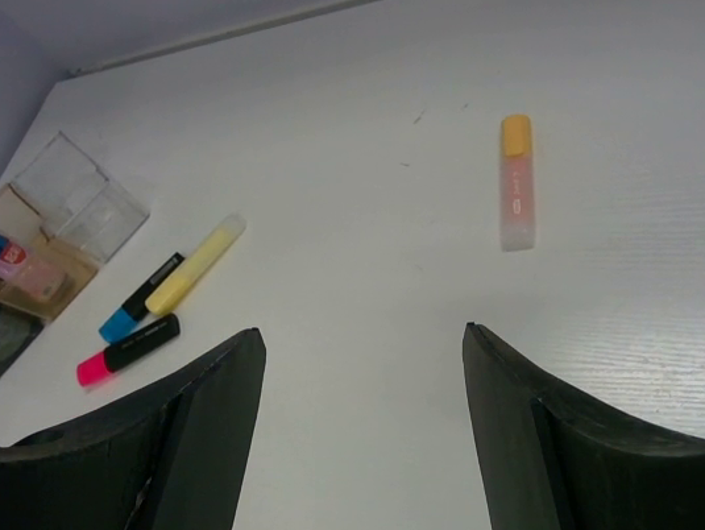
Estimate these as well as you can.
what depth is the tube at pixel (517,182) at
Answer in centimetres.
38.5 centimetres.
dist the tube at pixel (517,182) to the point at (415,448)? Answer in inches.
8.1 inches.
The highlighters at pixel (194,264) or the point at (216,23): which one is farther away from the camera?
The point at (216,23).
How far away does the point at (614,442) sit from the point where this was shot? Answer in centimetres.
6.5 centimetres.
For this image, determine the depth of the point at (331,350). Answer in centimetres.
40.0 centimetres.
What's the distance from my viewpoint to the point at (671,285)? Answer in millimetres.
315 millimetres.
